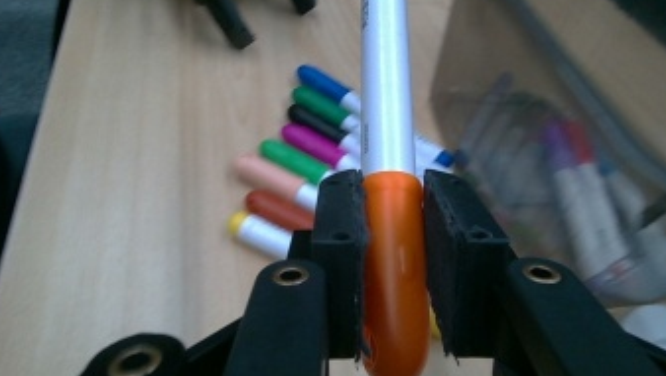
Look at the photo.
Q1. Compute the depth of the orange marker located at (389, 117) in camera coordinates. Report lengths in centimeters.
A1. About 12.9 centimeters

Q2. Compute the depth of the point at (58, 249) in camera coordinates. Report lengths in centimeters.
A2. About 22.8 centimeters

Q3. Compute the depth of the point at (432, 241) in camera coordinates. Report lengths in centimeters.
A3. About 9.2 centimeters

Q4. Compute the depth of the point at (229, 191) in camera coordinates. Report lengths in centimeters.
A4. About 26.3 centimeters

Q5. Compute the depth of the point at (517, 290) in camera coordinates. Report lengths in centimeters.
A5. About 6.6 centimeters

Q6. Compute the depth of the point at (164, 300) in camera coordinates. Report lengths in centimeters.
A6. About 21.9 centimeters

